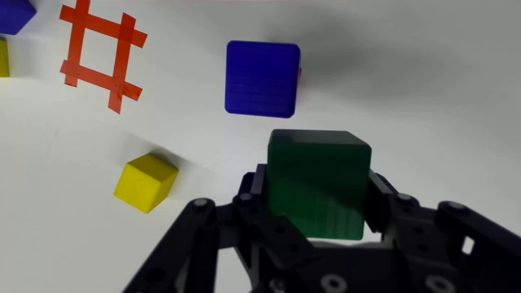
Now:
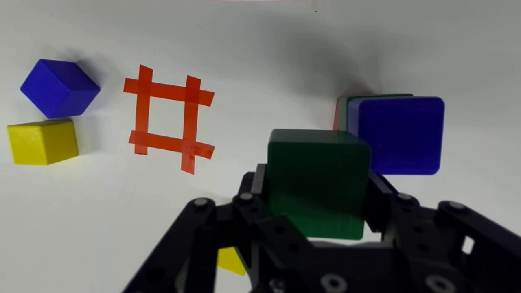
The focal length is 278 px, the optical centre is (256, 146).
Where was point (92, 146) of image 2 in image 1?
[23, 69]
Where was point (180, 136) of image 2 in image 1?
[111, 74]
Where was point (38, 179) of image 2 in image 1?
out of view
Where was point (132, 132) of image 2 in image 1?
[64, 61]
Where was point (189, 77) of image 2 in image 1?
[124, 15]
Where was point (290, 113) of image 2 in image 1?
[216, 67]
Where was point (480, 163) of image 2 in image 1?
[379, 142]
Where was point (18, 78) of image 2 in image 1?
out of view
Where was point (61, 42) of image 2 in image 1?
out of view
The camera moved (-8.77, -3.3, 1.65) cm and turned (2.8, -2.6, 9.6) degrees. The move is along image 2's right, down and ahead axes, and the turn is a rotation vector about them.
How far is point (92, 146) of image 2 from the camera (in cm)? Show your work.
Same point in image 1: (23, 69)
Lens distortion: small
Without the rotation = (23, 69) rotated by (-2.8, 2.6, -9.6) degrees = (38, 123)
Shift in x = 38 − 92 = -54 px
Pixels from centre = 38 − 256 = -218 px
Depth = (focal length × move right − pixels from centre × move ahead) / shift = (278 × (-8.77) − (-218) × 1.65) / (-54) = (-2438.06 − (-359.7)) / (-54) = -2078.36 / (-54) = 38.5 cm
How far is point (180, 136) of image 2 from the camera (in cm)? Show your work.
Same point in image 1: (111, 74)
Lens distortion: small
Without the rotation = (111, 74) rotated by (-2.8, 2.6, -9.6) degrees = (119, 113)
Shift in x = 119 − 180 = -61 px
Pixels from centre = 119 − 256 = -137 px
Depth = (focal length × move right − pixels from centre × move ahead) / shift = (278 × (-8.77) − (-137) × 1.65) / (-61) = (-2438.06 − (-226.05)) / (-61) = -2212.01 / (-61) = 36.3 cm
